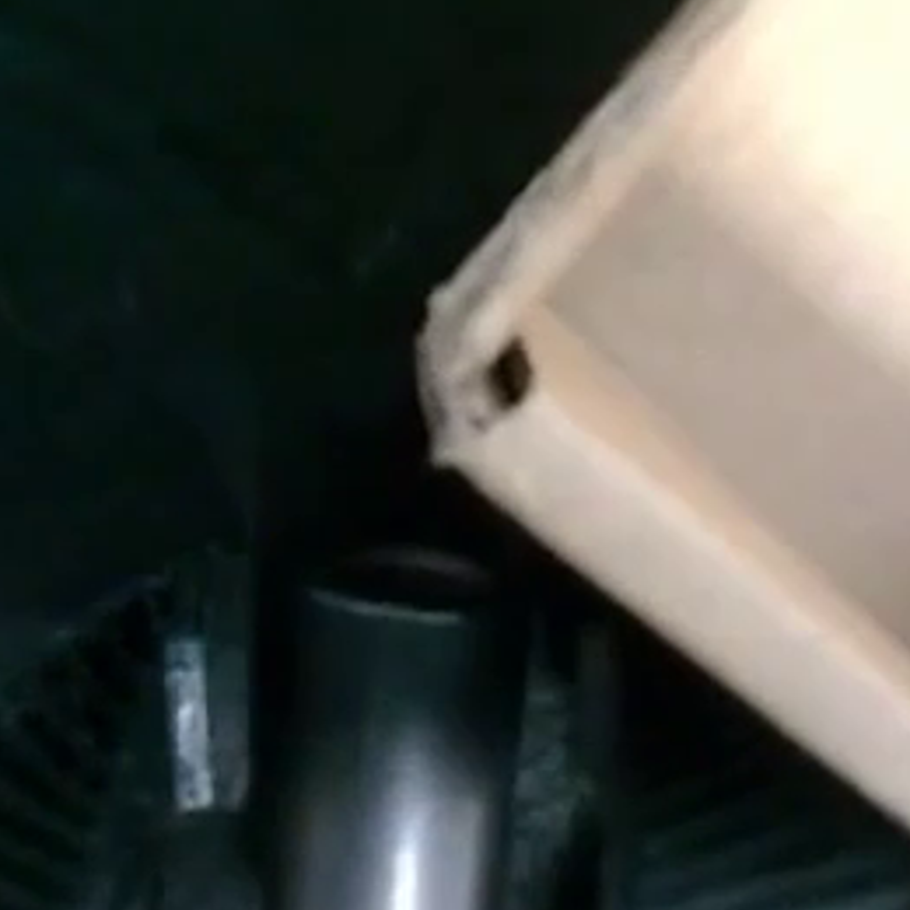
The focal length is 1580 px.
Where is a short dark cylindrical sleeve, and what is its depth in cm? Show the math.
Position in the image: (383, 838)
Edges: (274, 796), (507, 817)
Span in the image = sqrt((507 - 274)^2 + (817 - 796)^2) = 234 px
Real span ≈ 1.6 cm
Depth = focal length * real span / span in the image = 1580 * 1.6 / 234 = 10.8 cm
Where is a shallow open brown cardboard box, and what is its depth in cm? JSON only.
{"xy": [859, 316], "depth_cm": 12.2}
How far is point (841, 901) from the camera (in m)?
0.087
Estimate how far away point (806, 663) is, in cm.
9.4
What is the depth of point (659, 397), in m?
0.123
